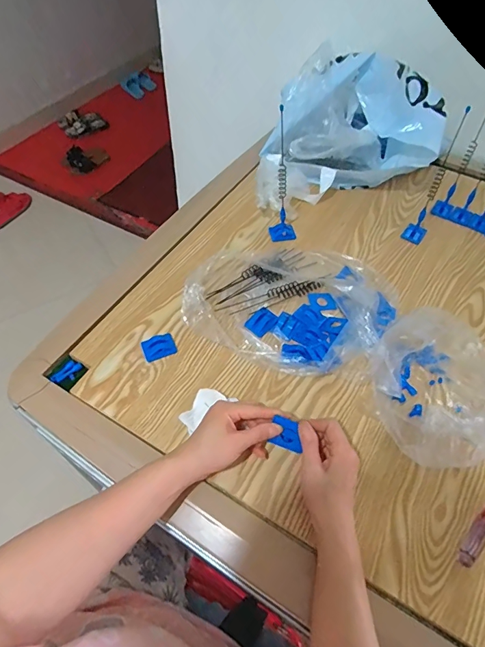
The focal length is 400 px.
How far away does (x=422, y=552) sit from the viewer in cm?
43.6

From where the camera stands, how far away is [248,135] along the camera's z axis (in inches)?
51.14

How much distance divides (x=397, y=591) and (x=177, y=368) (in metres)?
0.356

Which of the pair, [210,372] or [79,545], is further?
[210,372]

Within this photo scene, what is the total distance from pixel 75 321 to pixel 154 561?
0.366 metres

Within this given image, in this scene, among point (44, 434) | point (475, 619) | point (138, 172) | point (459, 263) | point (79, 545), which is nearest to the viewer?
point (79, 545)

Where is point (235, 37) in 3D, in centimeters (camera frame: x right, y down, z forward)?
(-1.9, -81.0, 114.4)

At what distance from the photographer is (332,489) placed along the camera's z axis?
1.375 ft

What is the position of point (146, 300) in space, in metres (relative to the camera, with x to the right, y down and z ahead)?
(-0.149, -0.035, 0.627)

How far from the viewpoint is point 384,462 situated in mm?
491

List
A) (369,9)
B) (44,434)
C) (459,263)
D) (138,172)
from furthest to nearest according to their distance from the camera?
(138,172) > (369,9) > (459,263) > (44,434)

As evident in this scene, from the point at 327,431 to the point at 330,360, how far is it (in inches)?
4.49

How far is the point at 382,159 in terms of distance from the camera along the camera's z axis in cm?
84.2

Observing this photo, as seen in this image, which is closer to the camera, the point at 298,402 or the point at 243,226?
the point at 298,402

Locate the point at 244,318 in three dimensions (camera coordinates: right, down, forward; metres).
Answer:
(0.003, -0.007, 0.604)

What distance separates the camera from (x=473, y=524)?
447 mm

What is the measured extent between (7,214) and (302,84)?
1.708 m

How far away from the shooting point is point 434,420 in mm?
501

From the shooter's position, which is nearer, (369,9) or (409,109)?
(409,109)

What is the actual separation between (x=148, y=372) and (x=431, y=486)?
382 mm

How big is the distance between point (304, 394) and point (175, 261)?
0.313 m

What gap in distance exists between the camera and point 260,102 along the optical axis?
1242 mm

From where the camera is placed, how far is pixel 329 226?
0.748m
